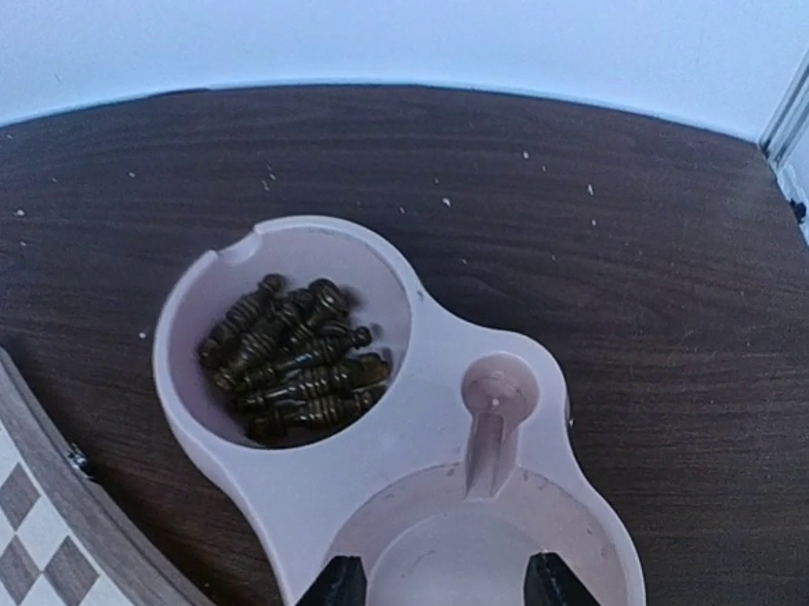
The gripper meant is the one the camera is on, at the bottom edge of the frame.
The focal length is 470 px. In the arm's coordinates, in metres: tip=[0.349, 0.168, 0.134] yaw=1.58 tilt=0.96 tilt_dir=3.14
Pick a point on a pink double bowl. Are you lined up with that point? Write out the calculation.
Pink double bowl: pixel (453, 482)
Spot straight below the gripper: (441, 582)
Offset right in the picture ≈ 0.005 m
Offset up in the picture ≈ 0.043 m
Picture right, in the arm's axes = (cos(yaw), sin(yaw)) = (cos(1.58), sin(1.58)) = (-0.009, 1.000)
Picture up, in the arm's axes = (-sin(yaw), cos(yaw)) = (-1.000, -0.009)
Move = offset right × picture right + offset up × picture up = 0.005 × (-0.009, 1.000) + 0.043 × (-1.000, -0.009) = (-0.043, 0.005) m
New position = tip + move = (0.349, 0.168) + (-0.043, 0.005) = (0.306, 0.173) m
Distance to move = √((-0.043)² + 0.005²) = 0.043 m
Lined up (within 0.02 m)? 0.043 ≥ 0.02, so no
